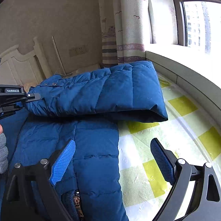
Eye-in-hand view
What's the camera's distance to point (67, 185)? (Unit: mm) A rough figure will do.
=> 102 mm
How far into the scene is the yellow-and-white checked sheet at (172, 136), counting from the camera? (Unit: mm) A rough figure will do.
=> 155 mm
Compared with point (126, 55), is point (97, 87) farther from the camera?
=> No
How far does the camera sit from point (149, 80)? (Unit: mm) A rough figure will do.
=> 156 mm
